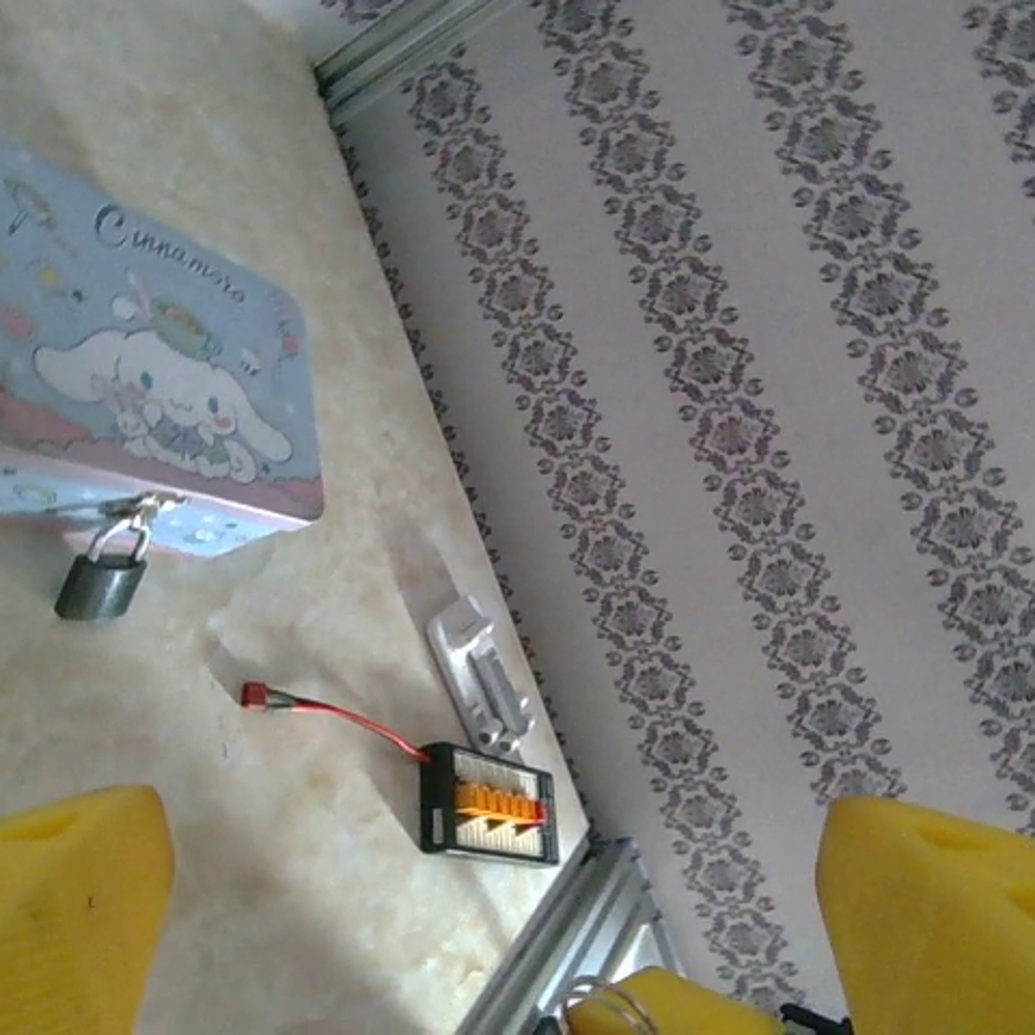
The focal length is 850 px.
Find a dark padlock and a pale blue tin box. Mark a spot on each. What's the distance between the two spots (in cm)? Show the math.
Dark padlock: pixel (102, 581), depth ~ 35.9 cm
Pale blue tin box: pixel (78, 361), depth ~ 32.0 cm
Difference in the image plane ~ 8.6 cm
Depth difference = 35.9 - 32.0 = 3.9 cm
Straight-line distance = sqrt(difference in the image plane**2 + depth difference**2) = sqrt(8.6**2 + 3.9**2) = 9.4 cm
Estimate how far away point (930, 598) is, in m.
0.63
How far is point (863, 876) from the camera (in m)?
0.09
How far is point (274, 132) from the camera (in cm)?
62.1
